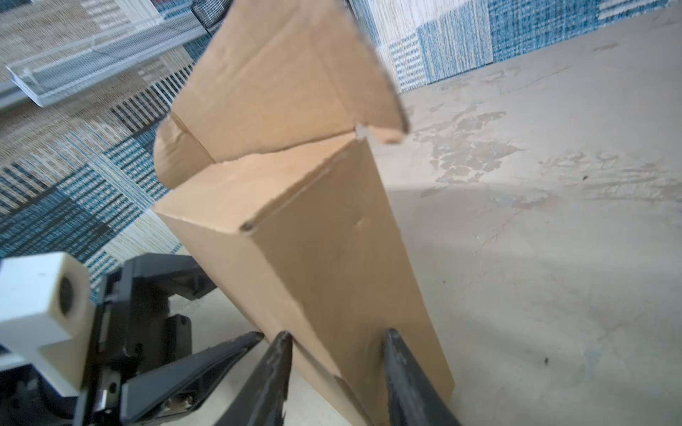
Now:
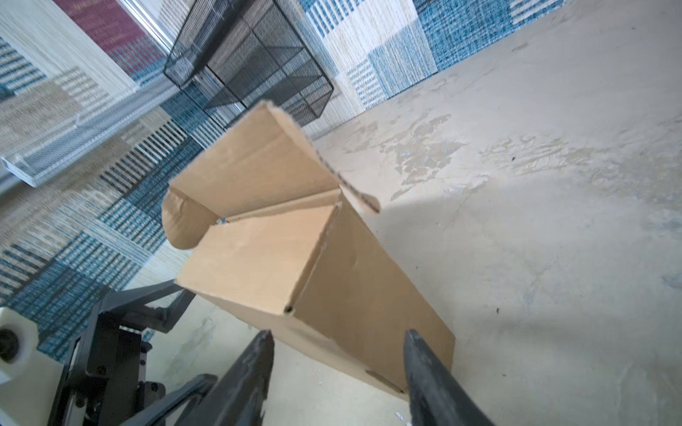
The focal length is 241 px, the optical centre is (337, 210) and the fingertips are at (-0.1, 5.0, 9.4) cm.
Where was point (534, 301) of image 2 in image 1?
[600, 362]
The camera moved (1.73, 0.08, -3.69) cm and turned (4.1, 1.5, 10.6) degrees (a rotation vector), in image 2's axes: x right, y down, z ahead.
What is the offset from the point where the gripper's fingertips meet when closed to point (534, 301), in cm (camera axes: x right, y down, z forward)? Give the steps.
In image 1: (600, 362)
Lens distortion: small
With the camera's turn undone = (600, 362) rotated by (-4.1, -1.5, -10.6) degrees = (622, 330)
Disparity in x = 622 - 534 = 88 px
Pixels from centre = 622 - 337 = 285 px
Depth = (focal length · move right - pixels from centre · move ahead) / disparity = (241 · 1.73 - 285 · (-3.69)) / 88 = (416.93 - (-1051.65)) / 88 = 1468.58 / 88 = 16.7 cm
Right of the camera ≈ 13.7 cm
Down from the camera ≈ 5.9 cm
Offset = (right, down, depth) - fingertips = (13.7, 5.9, 16.7) - (-0.1, 5.0, 9.4) = (13.8, 0.9, 7.3) cm
Between the fingers? no
